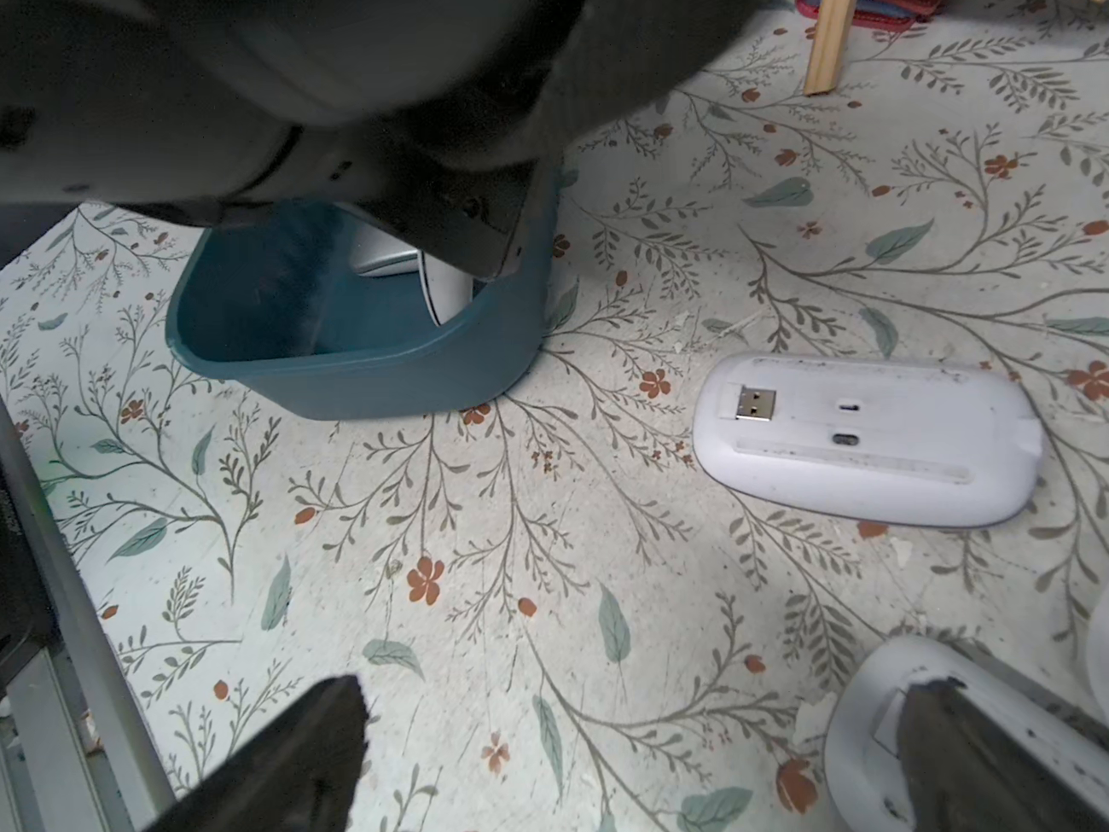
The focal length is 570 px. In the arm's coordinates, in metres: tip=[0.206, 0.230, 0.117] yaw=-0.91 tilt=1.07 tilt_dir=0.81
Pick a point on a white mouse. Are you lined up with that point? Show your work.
White mouse: at (869, 440)
Where the gripper would land if it went straight down: (726, 750)
Offset right in the picture ≈ 0.057 m
Offset up in the picture ≈ 0.080 m
Picture right, in the arm's axes = (cos(yaw), sin(yaw)) = (cos(-0.91), sin(-0.91)) = (0.614, -0.790)
Picture up, in the arm's axes = (-sin(yaw), cos(yaw)) = (0.790, 0.614)
Move = offset right * picture right + offset up * picture up = 0.057 * (0.614, -0.790) + 0.080 * (0.790, 0.614) = (0.098, 0.004) m
Goal = tip + move = (0.206, 0.230) + (0.098, 0.004) = (0.304, 0.234) m
Length of the move = sqrt(0.098^2 + 0.004^2) = 0.098 m
Lined up (within 0.02 m)? 0.098 >= 0.02, so no
